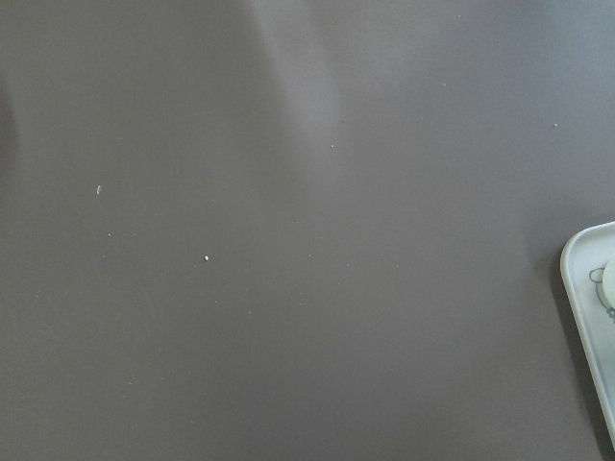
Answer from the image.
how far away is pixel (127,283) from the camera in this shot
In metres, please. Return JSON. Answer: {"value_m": 0.345}
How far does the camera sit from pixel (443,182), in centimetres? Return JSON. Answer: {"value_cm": 38.0}
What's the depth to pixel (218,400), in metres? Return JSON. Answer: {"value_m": 0.339}
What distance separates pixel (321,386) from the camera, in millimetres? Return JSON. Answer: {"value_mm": 348}
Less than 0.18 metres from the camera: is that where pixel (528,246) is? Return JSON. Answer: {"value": false}
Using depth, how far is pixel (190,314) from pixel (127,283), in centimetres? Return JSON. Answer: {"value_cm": 5.4}
